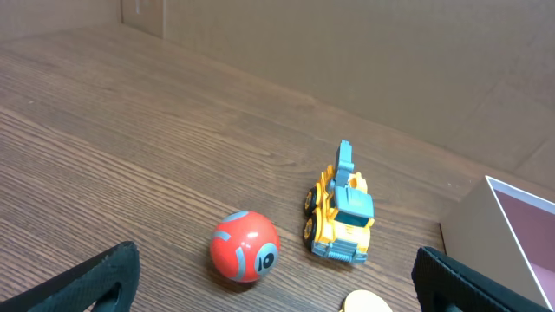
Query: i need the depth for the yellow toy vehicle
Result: Approximately 11 in
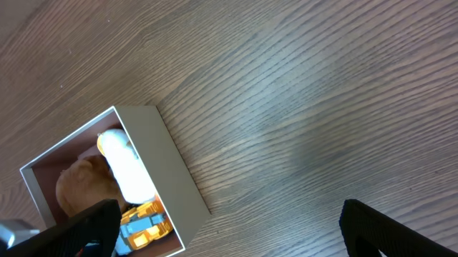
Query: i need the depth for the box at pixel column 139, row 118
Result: Approximately 12 in
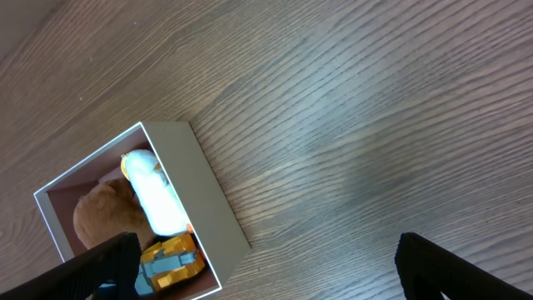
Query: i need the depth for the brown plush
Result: Approximately 13 in
